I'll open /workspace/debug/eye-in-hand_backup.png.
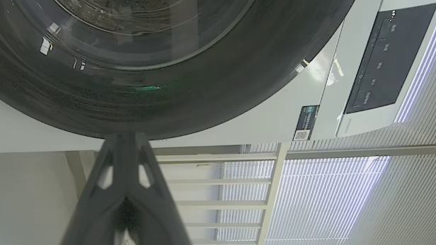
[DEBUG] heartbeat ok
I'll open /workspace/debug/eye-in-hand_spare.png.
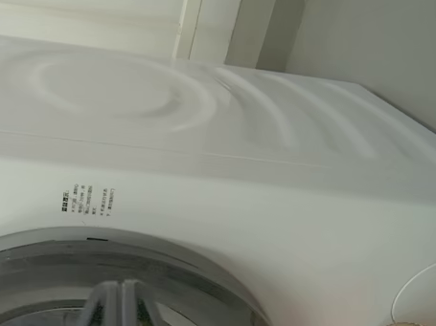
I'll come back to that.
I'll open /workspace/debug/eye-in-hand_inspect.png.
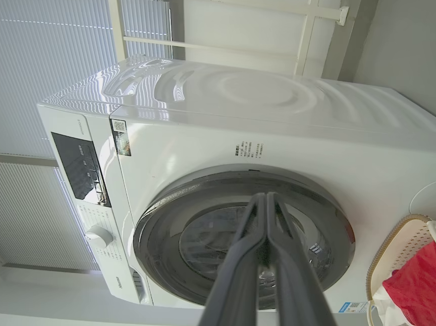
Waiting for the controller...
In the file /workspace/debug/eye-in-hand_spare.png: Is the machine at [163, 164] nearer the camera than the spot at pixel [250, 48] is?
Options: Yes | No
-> Yes
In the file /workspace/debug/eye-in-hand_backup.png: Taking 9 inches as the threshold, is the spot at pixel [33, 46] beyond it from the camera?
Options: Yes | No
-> Yes
